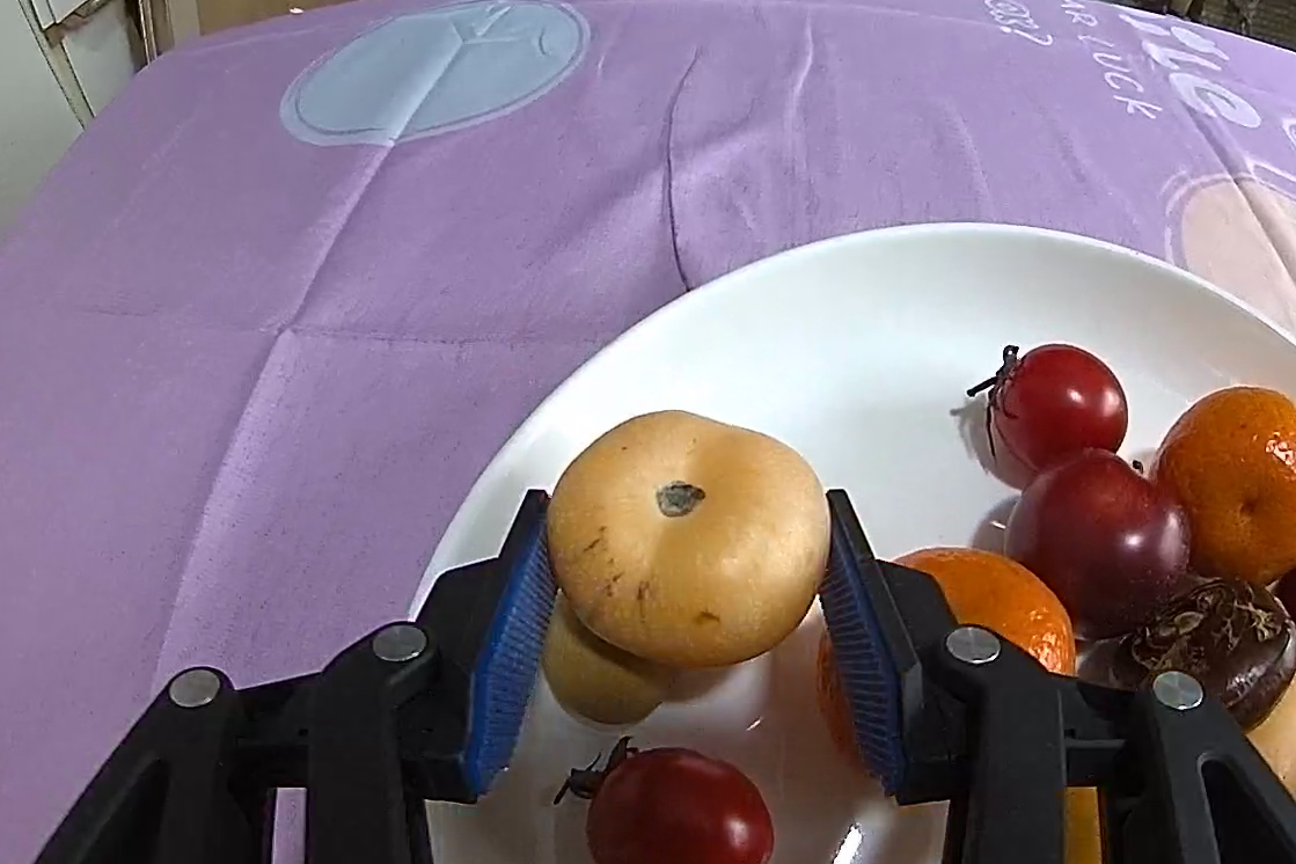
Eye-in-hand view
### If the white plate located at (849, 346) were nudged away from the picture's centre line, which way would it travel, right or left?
right

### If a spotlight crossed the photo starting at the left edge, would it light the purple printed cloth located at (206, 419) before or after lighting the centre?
before

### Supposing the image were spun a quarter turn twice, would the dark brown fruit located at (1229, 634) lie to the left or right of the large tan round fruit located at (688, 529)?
left

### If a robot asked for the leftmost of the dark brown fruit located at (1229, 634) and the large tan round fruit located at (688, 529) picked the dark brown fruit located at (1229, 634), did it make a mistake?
yes

